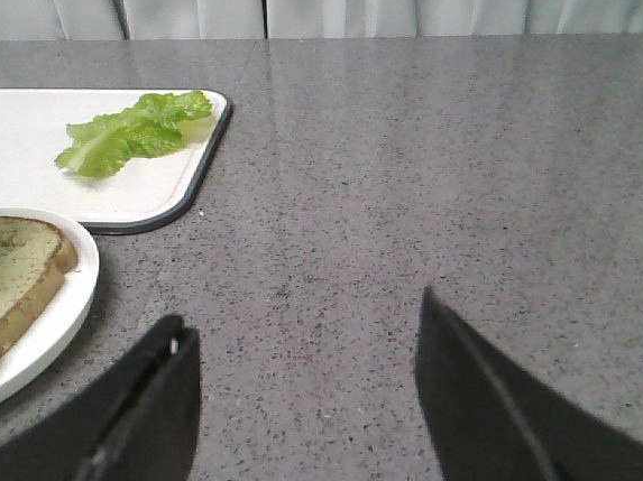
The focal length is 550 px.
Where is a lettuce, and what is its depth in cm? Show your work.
Location: (144, 130)
Opposite edges: (55, 161), (210, 104)
Apparent size = sqrt((210 - 55)^2 + (161 - 104)^2) = 165 px
Physical size ≈ 14.4 cm
Distance = focal length * physical size / apparent size = 550 * 14.4 / 165 = 48.0 cm
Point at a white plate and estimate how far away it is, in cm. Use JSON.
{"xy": [54, 329], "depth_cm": 31.9}
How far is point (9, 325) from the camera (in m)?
0.31
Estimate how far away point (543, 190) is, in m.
0.43
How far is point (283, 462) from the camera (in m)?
0.26
